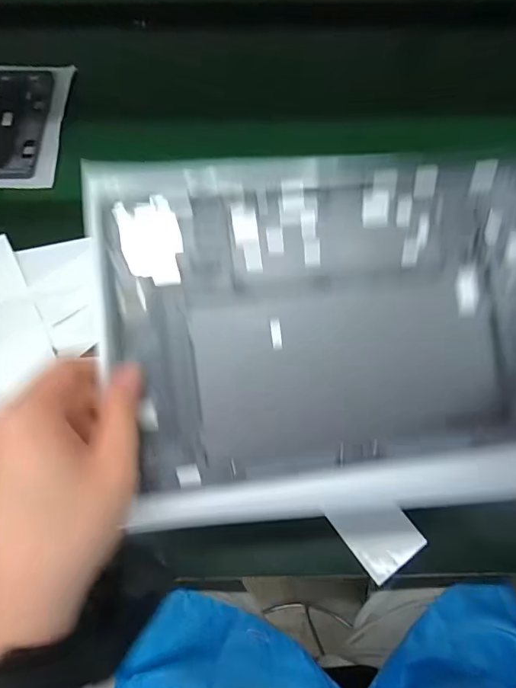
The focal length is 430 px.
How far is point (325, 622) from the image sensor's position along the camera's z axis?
935 millimetres

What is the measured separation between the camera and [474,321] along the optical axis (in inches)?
10.18

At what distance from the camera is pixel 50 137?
0.54 meters

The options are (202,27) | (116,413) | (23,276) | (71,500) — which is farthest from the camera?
(202,27)

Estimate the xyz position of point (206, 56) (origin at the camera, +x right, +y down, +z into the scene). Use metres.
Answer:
(-0.085, -0.476, 0.734)

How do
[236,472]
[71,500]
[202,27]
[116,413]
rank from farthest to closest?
[202,27] > [236,472] > [116,413] > [71,500]

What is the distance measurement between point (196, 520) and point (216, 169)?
196mm

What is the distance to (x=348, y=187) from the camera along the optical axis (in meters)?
0.26

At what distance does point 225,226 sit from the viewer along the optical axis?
0.25 m

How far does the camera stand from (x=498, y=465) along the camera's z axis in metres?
0.24

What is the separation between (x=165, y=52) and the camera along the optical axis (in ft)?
2.39

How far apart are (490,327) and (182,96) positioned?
0.69 metres

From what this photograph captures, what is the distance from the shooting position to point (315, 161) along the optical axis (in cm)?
25.4

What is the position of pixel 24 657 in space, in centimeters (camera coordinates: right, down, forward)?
(-9.7, 13.1, 17.9)

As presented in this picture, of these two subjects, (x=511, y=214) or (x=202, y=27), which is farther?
(x=202, y=27)

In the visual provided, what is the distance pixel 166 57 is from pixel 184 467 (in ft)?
2.43

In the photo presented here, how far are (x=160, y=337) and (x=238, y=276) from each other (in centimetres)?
5.7

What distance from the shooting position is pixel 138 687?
449mm

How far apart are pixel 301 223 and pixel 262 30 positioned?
2.102 ft

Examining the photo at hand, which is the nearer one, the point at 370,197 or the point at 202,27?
the point at 370,197

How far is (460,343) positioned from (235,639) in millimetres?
381

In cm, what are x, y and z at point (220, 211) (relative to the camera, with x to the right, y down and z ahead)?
(-2.1, -7.6, 25.2)

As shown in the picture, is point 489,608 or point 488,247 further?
point 489,608
